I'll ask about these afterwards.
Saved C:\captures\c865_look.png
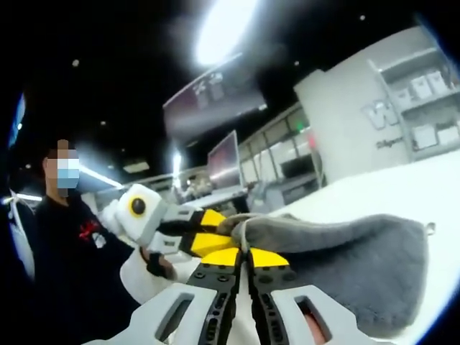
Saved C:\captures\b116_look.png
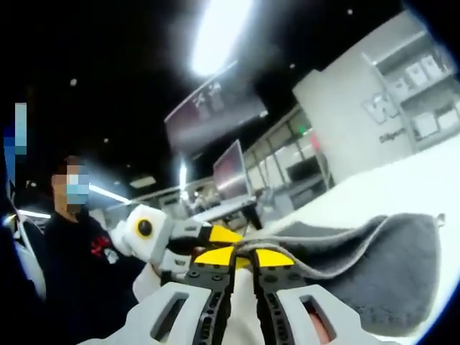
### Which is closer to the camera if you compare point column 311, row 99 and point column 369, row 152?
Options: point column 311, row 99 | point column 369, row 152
point column 369, row 152

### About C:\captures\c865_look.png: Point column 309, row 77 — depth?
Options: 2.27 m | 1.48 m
2.27 m

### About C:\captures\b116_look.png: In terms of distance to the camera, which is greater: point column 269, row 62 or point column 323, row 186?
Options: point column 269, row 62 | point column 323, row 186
point column 323, row 186

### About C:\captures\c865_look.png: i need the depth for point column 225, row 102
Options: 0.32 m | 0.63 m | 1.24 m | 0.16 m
0.63 m

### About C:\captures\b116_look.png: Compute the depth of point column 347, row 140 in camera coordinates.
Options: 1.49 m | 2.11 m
2.11 m

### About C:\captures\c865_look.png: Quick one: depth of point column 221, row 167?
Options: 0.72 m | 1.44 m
0.72 m

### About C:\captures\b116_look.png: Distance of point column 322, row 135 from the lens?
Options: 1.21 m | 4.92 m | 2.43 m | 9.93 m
2.43 m

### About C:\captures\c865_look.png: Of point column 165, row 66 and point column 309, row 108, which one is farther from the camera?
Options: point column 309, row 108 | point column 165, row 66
point column 309, row 108

